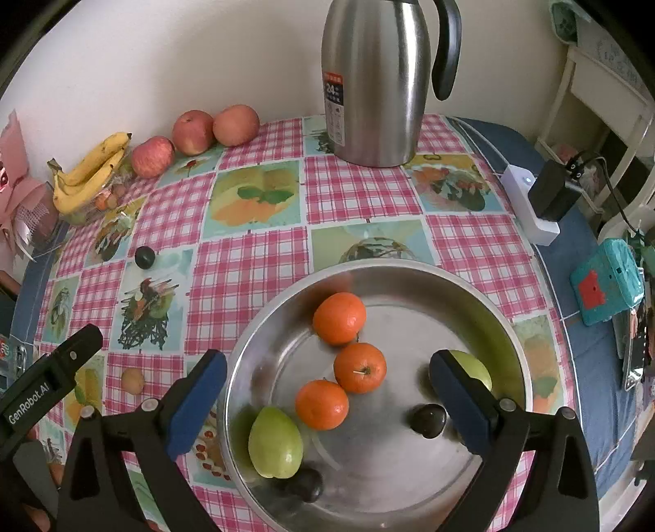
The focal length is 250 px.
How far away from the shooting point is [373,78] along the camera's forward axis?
189 mm

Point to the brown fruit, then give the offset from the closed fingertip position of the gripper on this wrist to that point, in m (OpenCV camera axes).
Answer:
(132, 381), offset (-0.181, 0.056, 0.038)

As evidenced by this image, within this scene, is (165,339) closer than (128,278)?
Yes

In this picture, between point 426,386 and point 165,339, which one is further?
point 165,339

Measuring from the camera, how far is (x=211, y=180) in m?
0.297

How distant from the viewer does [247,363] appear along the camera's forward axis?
16.9cm

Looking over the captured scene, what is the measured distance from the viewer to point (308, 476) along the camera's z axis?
0.136 metres

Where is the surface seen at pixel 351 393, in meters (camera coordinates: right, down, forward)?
(0.019, 0.086, 0.178)

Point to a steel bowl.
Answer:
(508,327)

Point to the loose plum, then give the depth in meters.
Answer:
[144,257], 0.232 meters

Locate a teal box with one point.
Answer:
(606, 282)

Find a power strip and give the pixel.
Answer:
(525, 202)

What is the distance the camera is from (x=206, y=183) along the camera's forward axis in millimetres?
294

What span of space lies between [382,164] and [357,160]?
31 mm

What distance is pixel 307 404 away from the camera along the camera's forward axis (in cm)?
15.1

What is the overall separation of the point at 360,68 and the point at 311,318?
0.247 m

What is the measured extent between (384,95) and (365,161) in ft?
0.301

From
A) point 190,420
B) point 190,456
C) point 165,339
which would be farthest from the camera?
point 165,339

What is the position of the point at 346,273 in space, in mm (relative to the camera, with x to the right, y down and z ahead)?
(15, -6, 189)

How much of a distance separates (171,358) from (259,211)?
0.588 ft

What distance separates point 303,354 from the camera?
0.193m

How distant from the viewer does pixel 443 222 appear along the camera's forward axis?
0.795 ft
